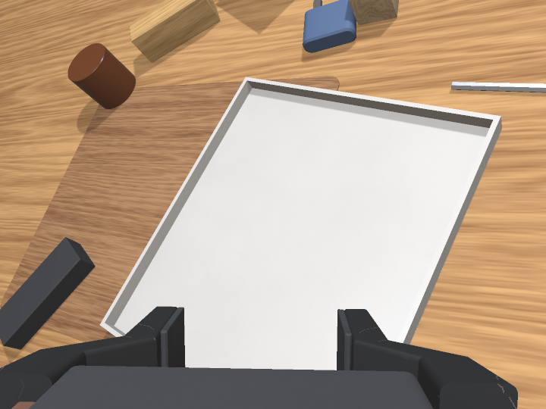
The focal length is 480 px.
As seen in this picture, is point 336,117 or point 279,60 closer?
point 336,117

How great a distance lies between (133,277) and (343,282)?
6.03 inches

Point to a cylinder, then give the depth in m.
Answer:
[101,76], 0.430 m

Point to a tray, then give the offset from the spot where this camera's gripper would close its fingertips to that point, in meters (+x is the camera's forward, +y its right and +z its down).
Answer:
(308, 224), offset (0.145, 0.027, -0.032)

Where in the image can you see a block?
(43, 293)

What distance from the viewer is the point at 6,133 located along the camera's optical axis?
1.752 ft

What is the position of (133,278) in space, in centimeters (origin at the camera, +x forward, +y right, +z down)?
(33.8, -9.9, 5.3)

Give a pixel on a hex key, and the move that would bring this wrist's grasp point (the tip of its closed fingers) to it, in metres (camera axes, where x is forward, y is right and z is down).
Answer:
[499, 86], offset (0.128, 0.140, -0.115)

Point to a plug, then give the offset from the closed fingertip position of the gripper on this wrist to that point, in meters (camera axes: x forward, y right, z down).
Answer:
[328,26], offset (0.201, 0.046, -0.179)

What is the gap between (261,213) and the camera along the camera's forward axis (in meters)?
0.322

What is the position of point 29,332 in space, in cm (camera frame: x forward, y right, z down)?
(36.6, -18.7, 9.9)

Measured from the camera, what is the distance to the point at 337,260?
0.926 ft

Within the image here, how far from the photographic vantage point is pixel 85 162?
442mm

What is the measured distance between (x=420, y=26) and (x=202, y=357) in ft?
0.886

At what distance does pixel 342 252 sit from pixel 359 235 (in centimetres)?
1.4

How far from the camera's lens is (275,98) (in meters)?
0.365

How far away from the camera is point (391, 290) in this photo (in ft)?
0.854

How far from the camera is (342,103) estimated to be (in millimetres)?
334

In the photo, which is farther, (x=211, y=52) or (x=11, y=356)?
(x=211, y=52)

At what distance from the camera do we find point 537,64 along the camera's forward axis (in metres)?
0.286

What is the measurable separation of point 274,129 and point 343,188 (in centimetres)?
7.9

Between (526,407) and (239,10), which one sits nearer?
(526,407)
